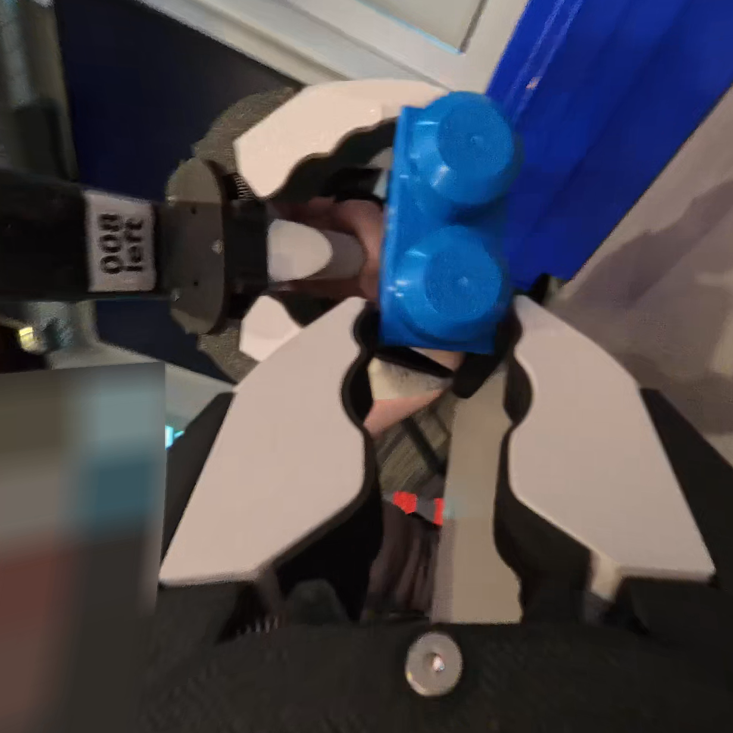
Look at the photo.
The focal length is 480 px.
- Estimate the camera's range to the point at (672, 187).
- About 25.3 centimetres from the camera.
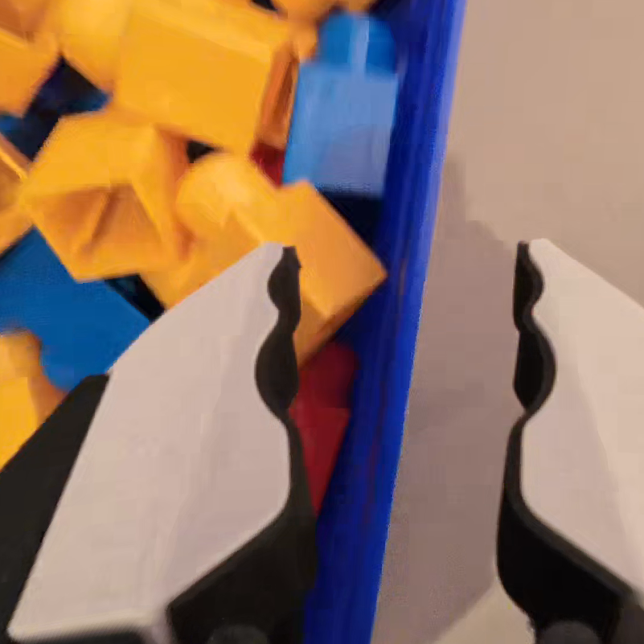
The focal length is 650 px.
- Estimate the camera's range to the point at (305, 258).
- About 17.3 centimetres from the camera.
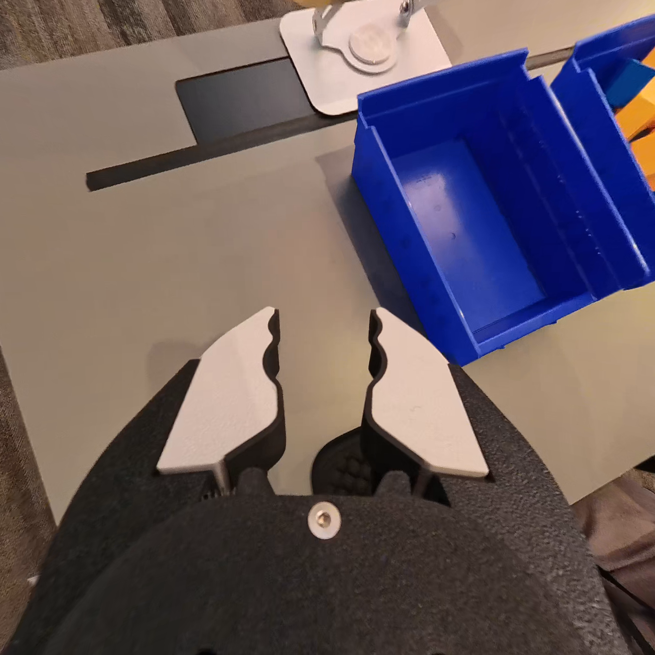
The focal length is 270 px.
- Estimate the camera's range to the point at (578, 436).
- About 35.8 centimetres from the camera.
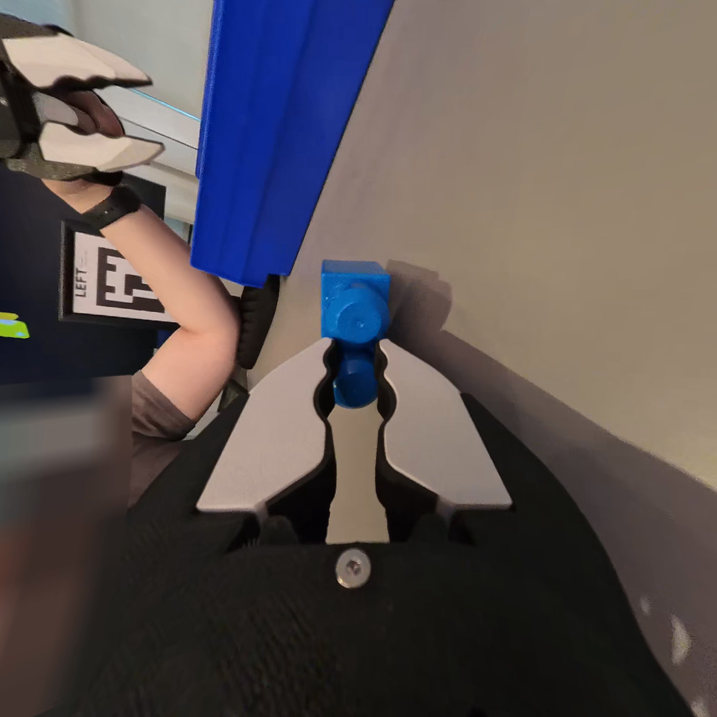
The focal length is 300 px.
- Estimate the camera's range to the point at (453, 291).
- About 14.3 centimetres from the camera.
